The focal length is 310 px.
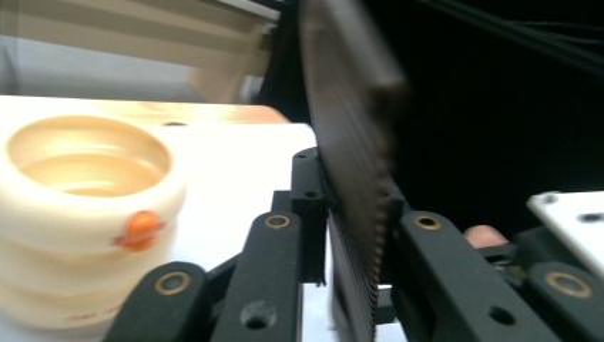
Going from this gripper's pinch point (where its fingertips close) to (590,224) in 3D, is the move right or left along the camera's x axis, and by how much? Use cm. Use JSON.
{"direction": "right", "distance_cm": 12.0}

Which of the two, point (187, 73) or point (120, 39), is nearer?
point (120, 39)

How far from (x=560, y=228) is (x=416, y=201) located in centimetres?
108.3

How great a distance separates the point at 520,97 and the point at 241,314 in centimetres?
112.8

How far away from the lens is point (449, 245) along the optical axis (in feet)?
0.21

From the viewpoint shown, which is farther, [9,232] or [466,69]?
[466,69]

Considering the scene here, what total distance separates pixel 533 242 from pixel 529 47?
100.4 cm

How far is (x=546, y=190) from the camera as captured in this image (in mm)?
922

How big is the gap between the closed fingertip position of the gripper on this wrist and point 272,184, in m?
0.29

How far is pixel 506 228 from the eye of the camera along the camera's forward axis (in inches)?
39.43

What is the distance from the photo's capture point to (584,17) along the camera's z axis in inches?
33.28

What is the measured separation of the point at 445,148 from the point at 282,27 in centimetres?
87.8

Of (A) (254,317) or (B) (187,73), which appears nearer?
(A) (254,317)

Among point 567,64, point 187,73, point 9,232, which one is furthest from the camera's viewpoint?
point 187,73

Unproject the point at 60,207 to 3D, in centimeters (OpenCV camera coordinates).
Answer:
(-10.9, 1.6, 13.8)

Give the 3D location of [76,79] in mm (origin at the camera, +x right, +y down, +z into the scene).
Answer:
(-1246, -508, 1691)

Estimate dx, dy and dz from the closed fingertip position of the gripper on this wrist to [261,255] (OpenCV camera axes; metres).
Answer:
(-0.018, 0.015, -0.048)

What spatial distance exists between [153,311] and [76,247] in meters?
0.12

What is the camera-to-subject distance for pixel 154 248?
18.2 centimetres

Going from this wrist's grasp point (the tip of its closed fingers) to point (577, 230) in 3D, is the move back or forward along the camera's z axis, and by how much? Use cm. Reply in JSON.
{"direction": "forward", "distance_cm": 2.5}

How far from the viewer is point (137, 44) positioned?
4.627ft

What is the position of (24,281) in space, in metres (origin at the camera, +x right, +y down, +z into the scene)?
(-0.144, 0.057, 0.159)

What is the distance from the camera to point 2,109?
33.4 cm

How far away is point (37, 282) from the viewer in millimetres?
159

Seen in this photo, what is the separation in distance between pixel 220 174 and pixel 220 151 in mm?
50

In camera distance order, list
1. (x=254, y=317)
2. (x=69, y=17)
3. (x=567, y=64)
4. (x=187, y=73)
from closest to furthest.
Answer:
(x=254, y=317) < (x=567, y=64) < (x=69, y=17) < (x=187, y=73)

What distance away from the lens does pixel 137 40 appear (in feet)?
4.59
